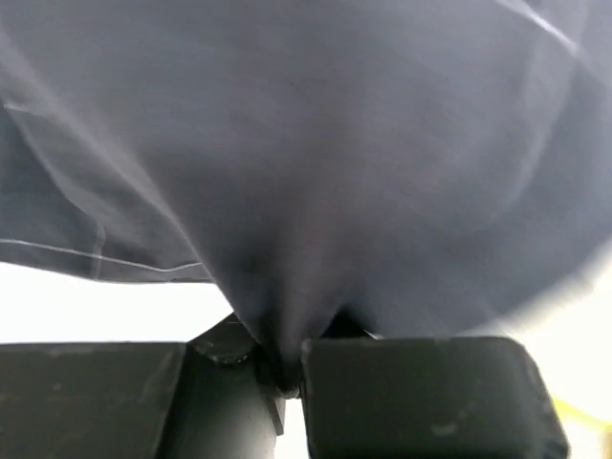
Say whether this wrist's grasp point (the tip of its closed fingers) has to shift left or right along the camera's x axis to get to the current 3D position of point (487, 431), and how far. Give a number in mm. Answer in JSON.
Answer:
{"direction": "right", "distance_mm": 20}

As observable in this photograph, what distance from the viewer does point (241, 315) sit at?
94mm

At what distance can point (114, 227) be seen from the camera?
200mm

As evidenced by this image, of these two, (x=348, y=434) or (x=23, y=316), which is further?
(x=23, y=316)

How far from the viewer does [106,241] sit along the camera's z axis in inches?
7.95

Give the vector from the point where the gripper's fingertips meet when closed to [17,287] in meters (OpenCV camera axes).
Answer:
(-0.146, 0.011, 0.043)

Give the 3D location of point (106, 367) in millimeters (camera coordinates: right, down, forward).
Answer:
(-18, 12, 33)

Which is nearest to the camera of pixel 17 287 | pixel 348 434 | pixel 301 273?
pixel 348 434

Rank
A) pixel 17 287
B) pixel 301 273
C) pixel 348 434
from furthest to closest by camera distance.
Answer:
pixel 17 287 → pixel 301 273 → pixel 348 434

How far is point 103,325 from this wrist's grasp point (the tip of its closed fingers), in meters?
0.125

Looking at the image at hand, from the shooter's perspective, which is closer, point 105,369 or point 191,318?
point 105,369

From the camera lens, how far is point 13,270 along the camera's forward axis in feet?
0.630

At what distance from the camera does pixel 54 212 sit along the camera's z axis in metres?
0.198

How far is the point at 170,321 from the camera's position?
0.701ft

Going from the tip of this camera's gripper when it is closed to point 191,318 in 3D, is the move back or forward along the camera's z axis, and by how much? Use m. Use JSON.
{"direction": "forward", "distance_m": 0.067}

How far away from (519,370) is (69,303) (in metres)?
0.224

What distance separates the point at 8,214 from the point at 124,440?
0.710 ft

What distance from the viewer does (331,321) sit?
0.090 metres

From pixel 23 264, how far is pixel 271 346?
17.9 cm

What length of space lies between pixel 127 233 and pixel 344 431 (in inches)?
7.82

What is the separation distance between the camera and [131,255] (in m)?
0.204

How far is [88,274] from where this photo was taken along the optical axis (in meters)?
0.202

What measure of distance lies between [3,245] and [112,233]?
2.03 inches

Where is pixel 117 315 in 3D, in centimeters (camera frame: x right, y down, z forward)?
(-10.7, 4.5, 20.7)

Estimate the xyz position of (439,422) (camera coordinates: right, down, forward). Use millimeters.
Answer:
(10, 15, 30)

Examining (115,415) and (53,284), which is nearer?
(115,415)
